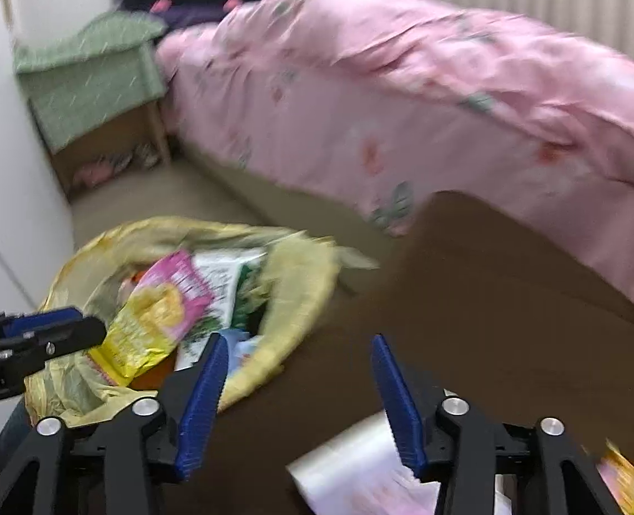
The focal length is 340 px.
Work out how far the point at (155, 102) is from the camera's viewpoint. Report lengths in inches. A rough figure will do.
54 inches

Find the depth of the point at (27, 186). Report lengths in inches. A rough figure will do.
29 inches

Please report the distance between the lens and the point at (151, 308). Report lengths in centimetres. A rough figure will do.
27 centimetres

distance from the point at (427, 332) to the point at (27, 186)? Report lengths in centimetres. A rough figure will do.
109 centimetres

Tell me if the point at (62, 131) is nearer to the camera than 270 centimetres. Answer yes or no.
Yes

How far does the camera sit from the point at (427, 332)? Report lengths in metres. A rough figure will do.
0.23 metres

